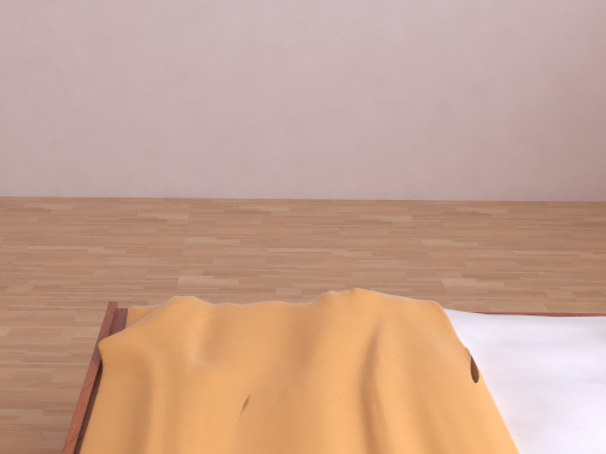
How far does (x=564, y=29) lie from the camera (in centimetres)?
398

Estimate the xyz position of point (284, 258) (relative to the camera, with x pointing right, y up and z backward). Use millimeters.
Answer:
(-61, -102, -3508)

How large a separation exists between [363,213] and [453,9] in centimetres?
82

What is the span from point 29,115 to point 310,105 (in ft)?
3.49

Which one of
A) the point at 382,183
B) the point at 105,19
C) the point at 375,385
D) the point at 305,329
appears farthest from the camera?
the point at 382,183

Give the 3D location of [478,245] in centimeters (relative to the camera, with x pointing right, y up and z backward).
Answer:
(59, -6, -369)

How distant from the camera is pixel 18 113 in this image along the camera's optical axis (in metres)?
3.97

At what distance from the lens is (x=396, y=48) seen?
3966mm

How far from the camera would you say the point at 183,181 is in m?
4.09

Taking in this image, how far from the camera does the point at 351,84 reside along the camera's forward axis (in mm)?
4000

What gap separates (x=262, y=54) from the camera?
12.9 feet

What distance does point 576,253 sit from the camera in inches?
143

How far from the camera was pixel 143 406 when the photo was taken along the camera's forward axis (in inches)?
73.0

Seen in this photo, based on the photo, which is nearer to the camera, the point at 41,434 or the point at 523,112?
the point at 41,434

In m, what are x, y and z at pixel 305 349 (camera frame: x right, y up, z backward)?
(0.00, -0.24, -2.07)

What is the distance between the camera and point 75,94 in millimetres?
3956

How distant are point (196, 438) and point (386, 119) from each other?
2472 mm

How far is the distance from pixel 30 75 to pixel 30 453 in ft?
6.49

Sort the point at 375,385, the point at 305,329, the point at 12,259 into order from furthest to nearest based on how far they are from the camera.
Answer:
1. the point at 12,259
2. the point at 305,329
3. the point at 375,385

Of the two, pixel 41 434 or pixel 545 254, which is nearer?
pixel 41 434

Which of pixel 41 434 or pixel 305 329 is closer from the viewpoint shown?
pixel 305 329

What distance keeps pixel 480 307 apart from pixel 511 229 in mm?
757

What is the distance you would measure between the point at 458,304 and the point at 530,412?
4.11 ft
